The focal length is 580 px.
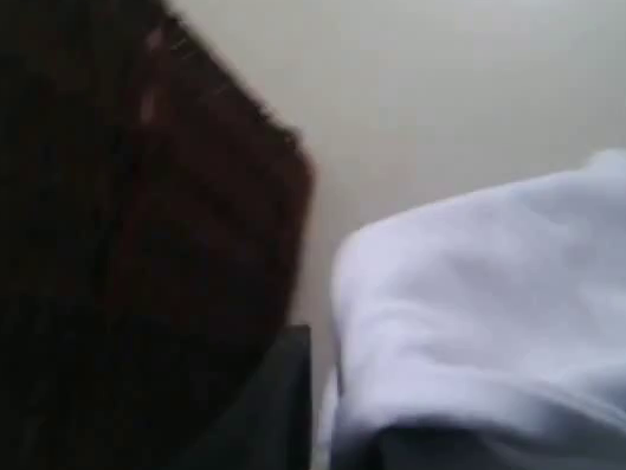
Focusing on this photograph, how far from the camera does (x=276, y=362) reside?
10.3 cm

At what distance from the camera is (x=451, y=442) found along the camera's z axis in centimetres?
7.6

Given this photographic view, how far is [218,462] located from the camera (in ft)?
0.243

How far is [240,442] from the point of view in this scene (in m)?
0.081

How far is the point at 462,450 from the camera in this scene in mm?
74
